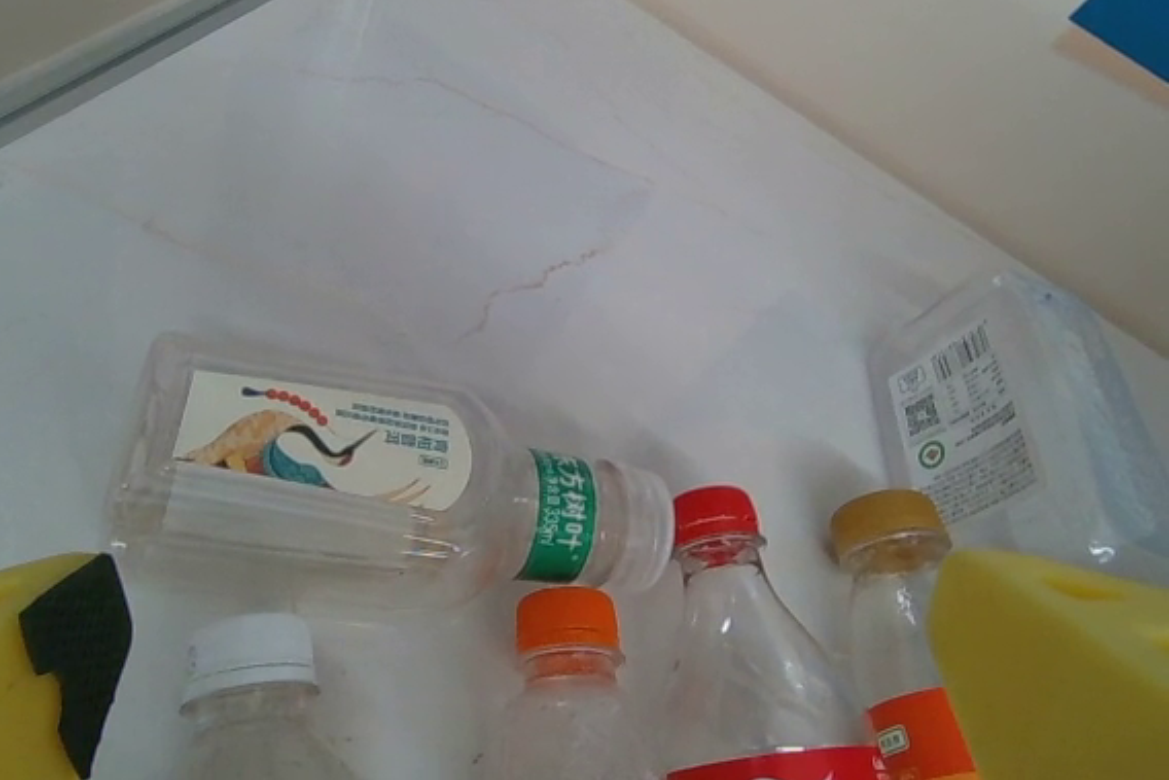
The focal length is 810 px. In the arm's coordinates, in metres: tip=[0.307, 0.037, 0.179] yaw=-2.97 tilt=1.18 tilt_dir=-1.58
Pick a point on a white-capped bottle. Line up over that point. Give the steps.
White-capped bottle: at (254, 663)
Going straight down, the gripper lands at: (317, 768)
Error right in the image ≈ -0.018 m
Error up in the image ≈ 0.019 m
Image right, in the arm's axes = (cos(yaw), sin(yaw)) = (cos(-2.97), sin(-2.97)) = (-0.985, -0.171)
Image up, in the arm's axes = (-sin(yaw), cos(yaw)) = (0.171, -0.985)
Move = error right · image right + error up · image up = -0.018 · (-0.985, -0.171) + 0.019 · (0.171, -0.985) = (0.021, -0.016) m
New position = tip + move = (0.307, 0.037) + (0.021, -0.016) = (0.328, 0.021) m
Distance to move = √(0.021² + (-0.016)²) = 0.026 m
Lined up to begin with (within 0.02 m)? 0.026 ≥ 0.02, so no
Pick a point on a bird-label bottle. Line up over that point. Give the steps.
Bird-label bottle: at (346, 468)
Going straight down, the gripper lands at: (317, 768)
Error right in the image ≈ -0.005 m, after correcting for the viewing angle (in raw pixels, the point is right of the landing spot)
Error up in the image ≈ 0.065 m
Image right, in the arm's axes = (cos(yaw), sin(yaw)) = (cos(-2.97), sin(-2.97)) = (-0.985, -0.171)
Image up, in the arm's axes = (-sin(yaw), cos(yaw)) = (0.171, -0.985)
Move = error right · image right + error up · image up = -0.005 · (-0.985, -0.171) + 0.065 · (0.171, -0.985) = (0.016, -0.063) m
New position = tip + move = (0.307, 0.037) + (0.016, -0.063) = (0.323, -0.026) m
Distance to move = √(0.016² + (-0.063)²) = 0.065 m
Lined up to begin with (within 0.02 m)? 0.065 ≥ 0.02, so no
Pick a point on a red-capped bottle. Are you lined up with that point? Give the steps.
Red-capped bottle: at (727, 622)
Going straight down, the gripper lands at: (317, 768)
Error right in the image ≈ 0.116 m
Error up in the image ≈ 0.045 m
Image right, in the arm's axes = (cos(yaw), sin(yaw)) = (cos(-2.97), sin(-2.97)) = (-0.985, -0.171)
Image up, in the arm's axes = (-sin(yaw), cos(yaw)) = (0.171, -0.985)
Move = error right · image right + error up · image up = 0.116 · (-0.985, -0.171) + 0.045 · (0.171, -0.985) = (-0.107, -0.064) m
New position = tip + move = (0.307, 0.037) + (-0.107, -0.064) = (0.200, -0.027) m
Distance to move = √((-0.107)² + (-0.064)²) = 0.125 m
Lined up (within 0.02 m)? 0.125 ≥ 0.02, so no
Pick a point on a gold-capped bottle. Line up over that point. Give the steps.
Gold-capped bottle: at (888, 560)
Going straight down, the gripper lands at: (317, 768)
Error right in the image ≈ 0.202 m
Error up in the image ≈ 0.080 m
Image right, in the arm's axes = (cos(yaw), sin(yaw)) = (cos(-2.97), sin(-2.97)) = (-0.985, -0.171)
Image up, in the arm's axes = (-sin(yaw), cos(yaw)) = (0.171, -0.985)
Move = error right · image right + error up · image up = 0.202 · (-0.985, -0.171) + 0.080 · (0.171, -0.985) = (-0.185, -0.113) m
New position = tip + move = (0.307, 0.037) + (-0.185, -0.113) = (0.122, -0.076) m
Distance to move = √((-0.185)² + (-0.113)²) = 0.217 m
Lined up to begin with (within 0.02 m)? 0.217 ≥ 0.02, so no
